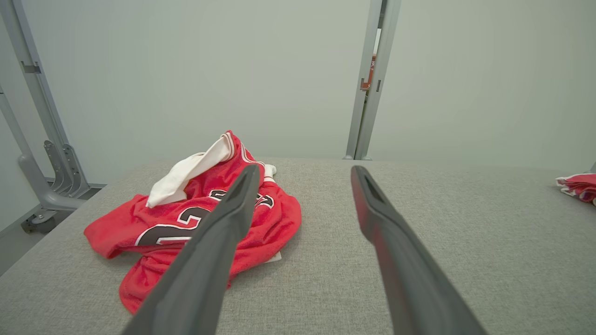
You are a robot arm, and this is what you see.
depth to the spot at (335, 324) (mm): 192
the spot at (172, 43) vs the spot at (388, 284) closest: spot at (388, 284)
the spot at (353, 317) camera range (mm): 197
